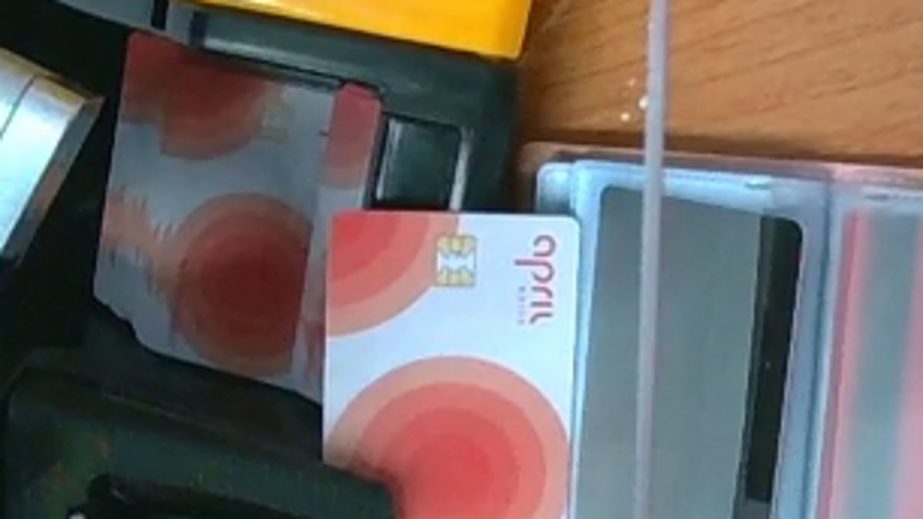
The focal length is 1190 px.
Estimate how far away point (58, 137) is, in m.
0.207
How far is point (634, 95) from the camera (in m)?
0.268
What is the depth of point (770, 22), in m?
0.244
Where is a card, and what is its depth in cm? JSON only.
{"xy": [450, 303], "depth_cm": 25.4}
